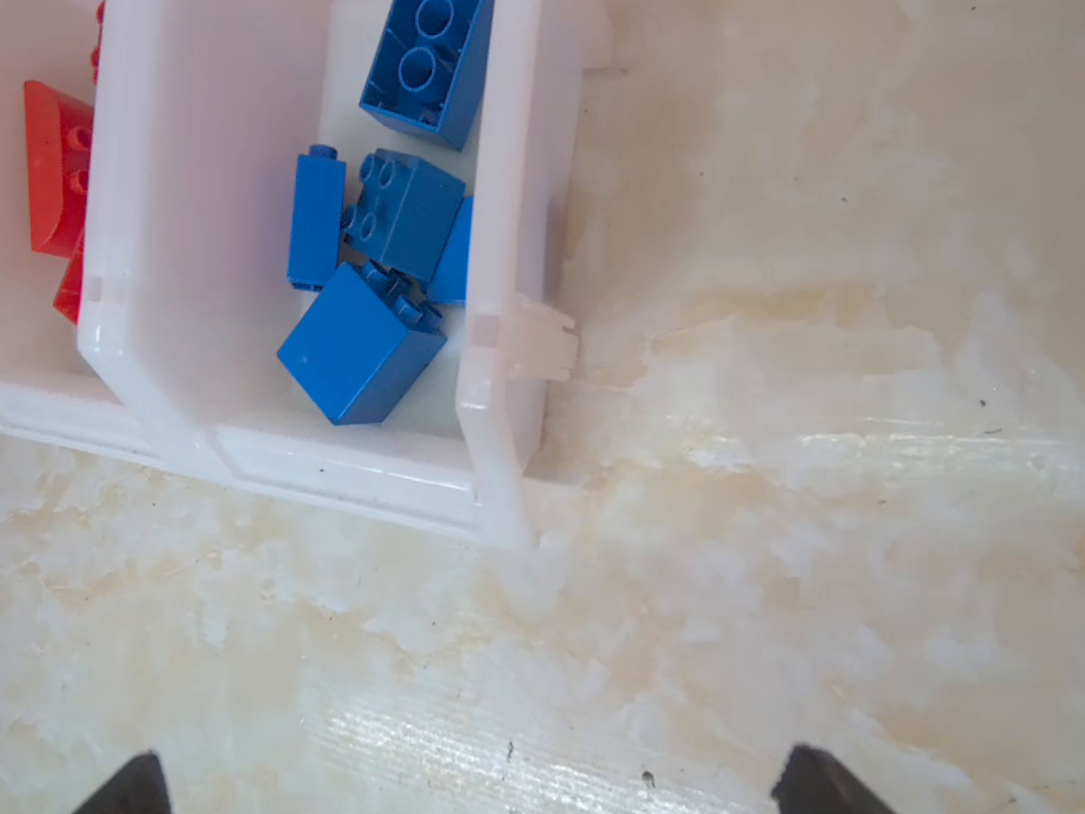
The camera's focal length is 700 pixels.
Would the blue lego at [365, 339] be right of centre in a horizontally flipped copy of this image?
Yes.
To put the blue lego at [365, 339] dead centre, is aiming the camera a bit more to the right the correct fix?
No.
